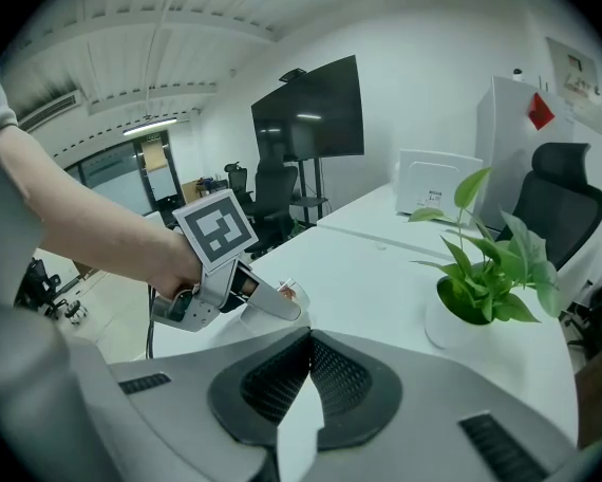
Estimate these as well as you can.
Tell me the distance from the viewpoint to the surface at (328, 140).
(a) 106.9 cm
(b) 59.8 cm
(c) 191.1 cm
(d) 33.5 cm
a
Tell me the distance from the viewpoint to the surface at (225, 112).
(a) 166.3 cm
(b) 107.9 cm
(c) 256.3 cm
c
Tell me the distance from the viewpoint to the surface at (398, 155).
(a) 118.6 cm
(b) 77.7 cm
a
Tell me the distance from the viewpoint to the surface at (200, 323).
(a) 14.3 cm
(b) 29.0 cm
a
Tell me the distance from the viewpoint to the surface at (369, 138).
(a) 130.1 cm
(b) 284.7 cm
a
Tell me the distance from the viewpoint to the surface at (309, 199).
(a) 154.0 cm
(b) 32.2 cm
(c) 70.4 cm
a
